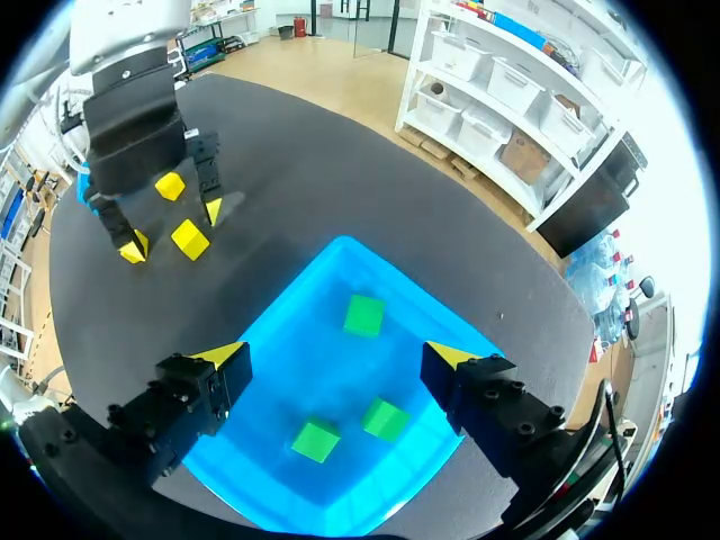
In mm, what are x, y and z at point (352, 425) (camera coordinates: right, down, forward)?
(6, 149, 181)

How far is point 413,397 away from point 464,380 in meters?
0.15

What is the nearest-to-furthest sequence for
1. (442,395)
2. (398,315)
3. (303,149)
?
(442,395) → (398,315) → (303,149)

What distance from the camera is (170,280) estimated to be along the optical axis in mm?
230

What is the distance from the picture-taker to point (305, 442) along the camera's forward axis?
14.4 cm

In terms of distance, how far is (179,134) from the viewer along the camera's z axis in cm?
11.6

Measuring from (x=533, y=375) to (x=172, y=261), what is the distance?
467 millimetres

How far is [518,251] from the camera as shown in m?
0.26

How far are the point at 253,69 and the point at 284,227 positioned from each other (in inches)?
111.23

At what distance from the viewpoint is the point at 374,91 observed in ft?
5.35

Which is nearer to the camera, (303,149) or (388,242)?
(388,242)

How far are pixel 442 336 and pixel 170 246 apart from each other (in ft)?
1.07

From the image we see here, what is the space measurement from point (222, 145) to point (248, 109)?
0.11 metres

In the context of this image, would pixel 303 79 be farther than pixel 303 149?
Yes

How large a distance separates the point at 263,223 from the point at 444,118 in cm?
135.4

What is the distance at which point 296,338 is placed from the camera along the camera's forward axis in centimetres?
21.0

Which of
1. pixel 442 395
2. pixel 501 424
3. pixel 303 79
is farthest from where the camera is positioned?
pixel 303 79

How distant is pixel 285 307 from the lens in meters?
0.17

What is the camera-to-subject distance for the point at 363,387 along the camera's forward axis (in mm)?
196

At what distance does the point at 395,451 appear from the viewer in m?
0.17

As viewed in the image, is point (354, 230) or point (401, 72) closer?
point (354, 230)

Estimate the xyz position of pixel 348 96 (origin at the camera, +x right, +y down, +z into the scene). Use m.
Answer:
(0.017, -1.340, 1.572)

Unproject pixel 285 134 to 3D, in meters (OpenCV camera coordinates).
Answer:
(-0.097, -0.205, 0.331)
